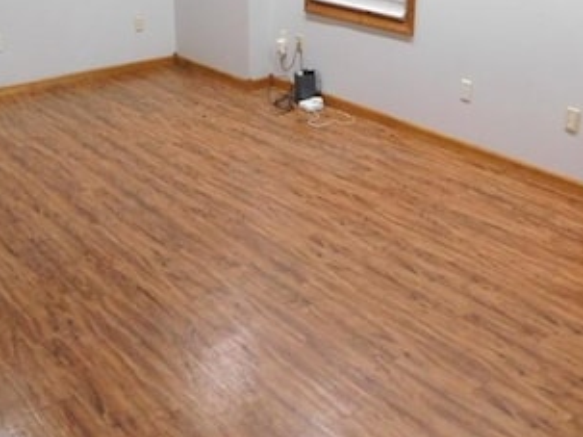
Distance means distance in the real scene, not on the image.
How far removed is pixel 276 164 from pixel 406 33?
3.84 ft

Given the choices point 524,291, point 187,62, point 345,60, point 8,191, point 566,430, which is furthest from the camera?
point 187,62

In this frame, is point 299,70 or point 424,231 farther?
point 299,70

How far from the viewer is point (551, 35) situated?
159 inches

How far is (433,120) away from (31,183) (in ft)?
7.94

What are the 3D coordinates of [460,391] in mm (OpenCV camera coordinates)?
(558, 572, 2701)

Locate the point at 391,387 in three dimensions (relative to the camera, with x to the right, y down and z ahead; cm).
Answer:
(33, 56, 270)

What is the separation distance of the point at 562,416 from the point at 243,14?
3.91 metres

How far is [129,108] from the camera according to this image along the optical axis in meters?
5.44

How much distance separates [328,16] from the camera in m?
5.28

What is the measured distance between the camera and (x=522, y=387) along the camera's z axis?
2.73 m

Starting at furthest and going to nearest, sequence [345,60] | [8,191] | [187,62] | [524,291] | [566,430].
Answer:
[187,62], [345,60], [8,191], [524,291], [566,430]

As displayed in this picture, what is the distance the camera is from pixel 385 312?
3128 millimetres

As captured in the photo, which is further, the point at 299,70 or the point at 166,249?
the point at 299,70

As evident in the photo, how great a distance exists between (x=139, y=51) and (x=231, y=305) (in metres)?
3.71

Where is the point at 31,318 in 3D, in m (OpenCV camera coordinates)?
(-1.02, 0.39, 3.02)

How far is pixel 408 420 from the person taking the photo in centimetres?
256

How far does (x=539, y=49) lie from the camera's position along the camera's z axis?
4.12 m

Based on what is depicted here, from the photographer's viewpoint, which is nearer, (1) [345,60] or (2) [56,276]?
(2) [56,276]

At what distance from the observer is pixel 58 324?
299 centimetres

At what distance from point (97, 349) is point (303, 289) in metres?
0.89

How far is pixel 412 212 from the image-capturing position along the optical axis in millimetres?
3972

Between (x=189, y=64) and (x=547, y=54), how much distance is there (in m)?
3.18
